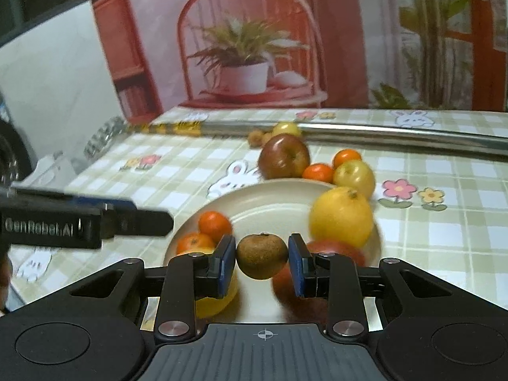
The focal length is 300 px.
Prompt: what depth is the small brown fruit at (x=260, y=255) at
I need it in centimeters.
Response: 12.7 cm or so.

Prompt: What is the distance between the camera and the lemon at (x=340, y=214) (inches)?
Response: 9.0 in or so.

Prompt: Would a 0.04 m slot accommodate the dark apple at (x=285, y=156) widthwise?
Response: No

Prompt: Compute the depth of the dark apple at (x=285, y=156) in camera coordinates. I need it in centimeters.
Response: Maybe 34.6 cm.

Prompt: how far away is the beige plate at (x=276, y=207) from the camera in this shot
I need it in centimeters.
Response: It's roughly 33.3 cm from the lens.

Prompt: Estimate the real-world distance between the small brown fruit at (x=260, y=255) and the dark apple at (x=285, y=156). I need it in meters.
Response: About 0.227 m.

